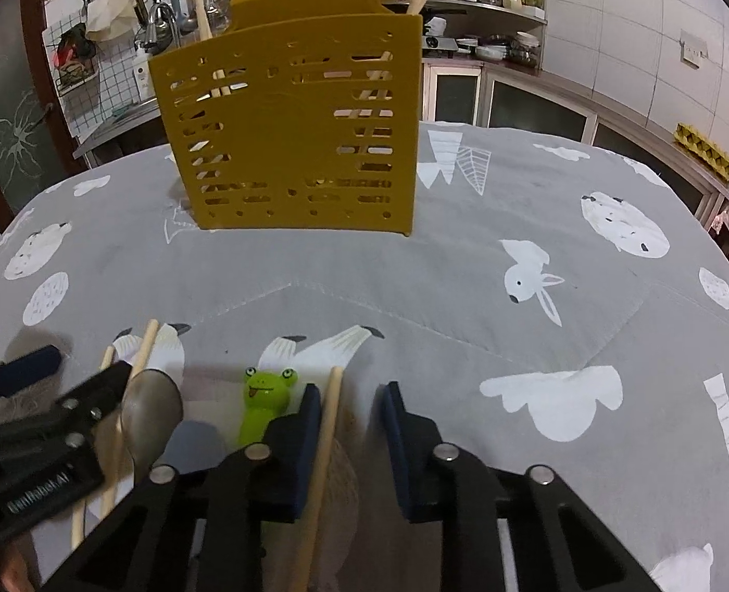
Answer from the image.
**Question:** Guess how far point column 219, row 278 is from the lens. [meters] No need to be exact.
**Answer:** 0.17

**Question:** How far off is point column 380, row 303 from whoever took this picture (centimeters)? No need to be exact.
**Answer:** 16

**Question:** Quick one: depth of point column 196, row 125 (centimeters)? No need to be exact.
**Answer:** 15

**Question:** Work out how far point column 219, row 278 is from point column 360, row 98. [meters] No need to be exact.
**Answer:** 0.13

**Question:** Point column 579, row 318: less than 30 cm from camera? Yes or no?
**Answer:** yes

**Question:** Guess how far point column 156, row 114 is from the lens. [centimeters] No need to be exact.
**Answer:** 64

